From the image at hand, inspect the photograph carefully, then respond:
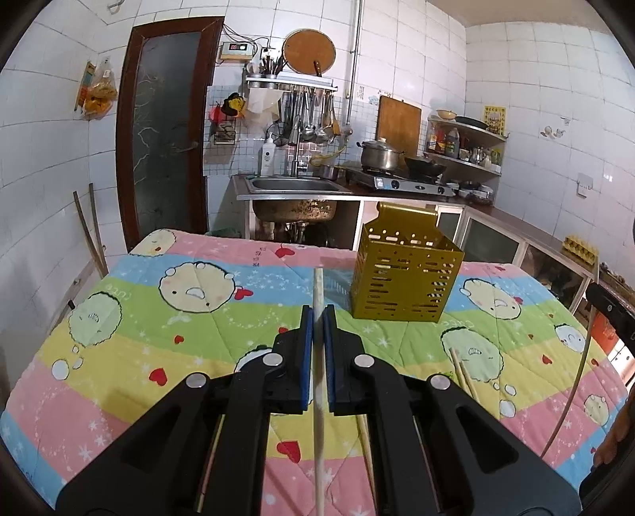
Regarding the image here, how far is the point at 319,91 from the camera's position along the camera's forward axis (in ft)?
4.503

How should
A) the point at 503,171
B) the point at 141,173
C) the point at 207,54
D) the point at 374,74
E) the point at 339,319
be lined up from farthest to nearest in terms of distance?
the point at 503,171
the point at 374,74
the point at 141,173
the point at 207,54
the point at 339,319

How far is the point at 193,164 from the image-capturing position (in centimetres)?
135.5

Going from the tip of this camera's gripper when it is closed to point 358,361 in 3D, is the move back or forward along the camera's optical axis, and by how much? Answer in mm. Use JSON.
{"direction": "back", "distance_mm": 56}

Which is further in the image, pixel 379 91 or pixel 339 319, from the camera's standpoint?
pixel 379 91

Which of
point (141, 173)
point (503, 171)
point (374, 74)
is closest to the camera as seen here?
point (141, 173)

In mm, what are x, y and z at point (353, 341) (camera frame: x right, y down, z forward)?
(14, 34, 89)

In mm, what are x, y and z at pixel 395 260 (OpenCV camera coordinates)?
(106, 11, 323)

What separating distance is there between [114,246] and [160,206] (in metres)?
0.495

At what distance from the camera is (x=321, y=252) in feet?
1.747

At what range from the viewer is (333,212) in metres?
1.310

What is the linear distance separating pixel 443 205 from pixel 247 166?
130.9 cm

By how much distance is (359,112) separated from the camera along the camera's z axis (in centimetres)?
155.9

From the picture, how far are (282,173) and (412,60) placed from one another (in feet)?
4.948

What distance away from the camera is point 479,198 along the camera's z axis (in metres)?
1.674

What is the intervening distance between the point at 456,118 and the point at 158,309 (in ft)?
7.614

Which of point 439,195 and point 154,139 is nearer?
point 154,139

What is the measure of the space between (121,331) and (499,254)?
5.976 ft

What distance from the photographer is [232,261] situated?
1.529 feet

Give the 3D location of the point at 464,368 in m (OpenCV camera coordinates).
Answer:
(0.204, 0.161, 0.268)

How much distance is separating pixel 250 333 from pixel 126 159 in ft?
5.220

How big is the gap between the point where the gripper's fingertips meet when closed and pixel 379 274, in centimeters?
22.0

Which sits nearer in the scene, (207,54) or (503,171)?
(207,54)

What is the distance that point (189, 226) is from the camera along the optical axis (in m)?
1.523

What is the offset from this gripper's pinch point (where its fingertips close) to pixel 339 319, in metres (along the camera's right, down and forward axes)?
(0.032, 0.065, 0.226)

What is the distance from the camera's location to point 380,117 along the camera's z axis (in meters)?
1.612

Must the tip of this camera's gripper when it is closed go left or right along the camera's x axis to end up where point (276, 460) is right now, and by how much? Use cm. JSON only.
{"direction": "left", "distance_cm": 3.7}
